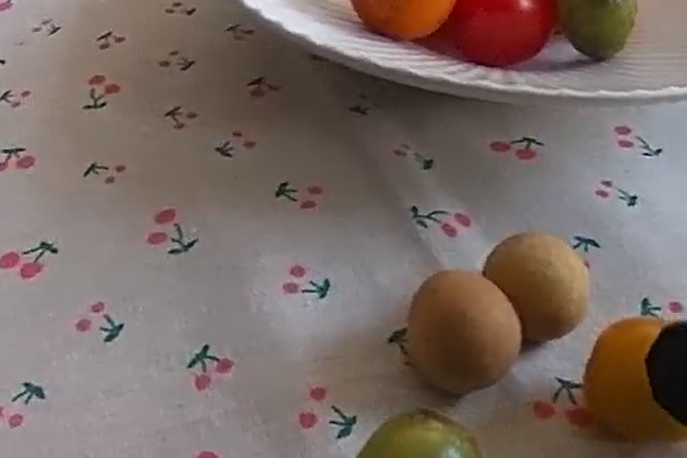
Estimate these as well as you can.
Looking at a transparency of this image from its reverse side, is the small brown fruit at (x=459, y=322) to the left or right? Left.
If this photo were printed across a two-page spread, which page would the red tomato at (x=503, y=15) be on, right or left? Right.
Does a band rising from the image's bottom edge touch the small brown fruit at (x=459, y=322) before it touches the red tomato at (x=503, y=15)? Yes.
